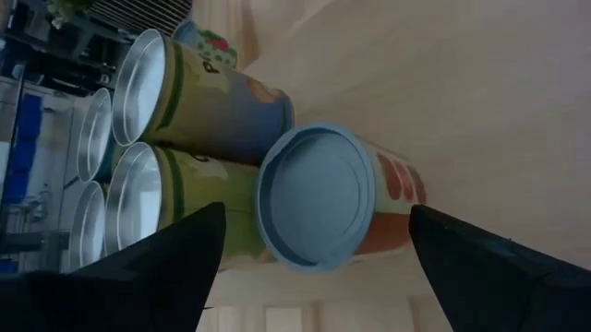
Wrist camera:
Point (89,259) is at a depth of 0.193 meters.
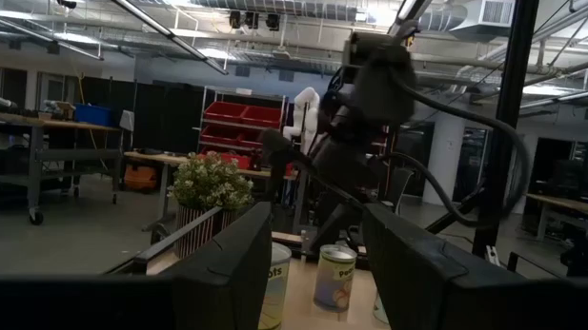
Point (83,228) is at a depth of 3.048 meters.
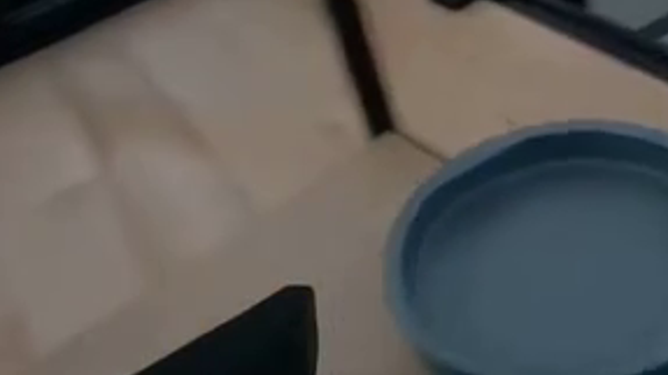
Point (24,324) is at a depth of 0.294 meters.
